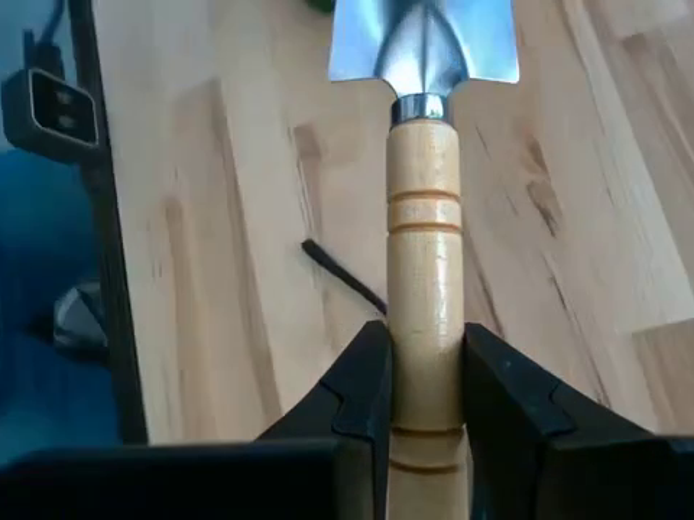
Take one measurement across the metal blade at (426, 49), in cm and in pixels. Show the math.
Actual size: about 4.6 cm
Opposite edges: (331, 49), (515, 49)
Size in the image = 515 - 331 = 184 px
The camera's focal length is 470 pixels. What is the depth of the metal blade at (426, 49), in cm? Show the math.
Distance from the camera = focal length * actual size / size in the image = 470 * 4.6 / 184 = 11.8 cm
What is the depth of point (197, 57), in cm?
32.2
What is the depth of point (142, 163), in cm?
32.4
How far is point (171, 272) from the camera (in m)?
0.305
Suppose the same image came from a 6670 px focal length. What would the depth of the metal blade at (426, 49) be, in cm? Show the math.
Distance from the camera = focal length * actual size / size in the image = 6670 * 4.6 / 184 = 166.7 cm
